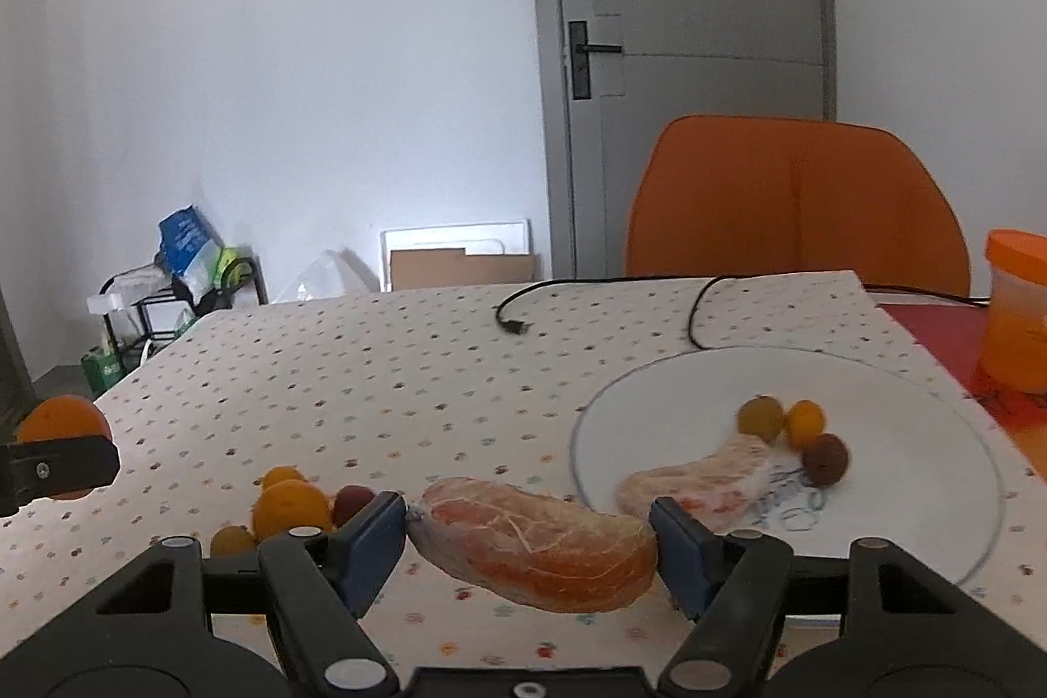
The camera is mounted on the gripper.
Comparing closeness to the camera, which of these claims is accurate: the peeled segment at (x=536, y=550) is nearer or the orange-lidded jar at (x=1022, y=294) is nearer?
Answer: the peeled segment is nearer
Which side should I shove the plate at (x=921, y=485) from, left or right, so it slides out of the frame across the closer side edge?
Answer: left
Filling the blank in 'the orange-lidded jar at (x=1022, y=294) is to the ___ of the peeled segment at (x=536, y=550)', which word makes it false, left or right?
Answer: left
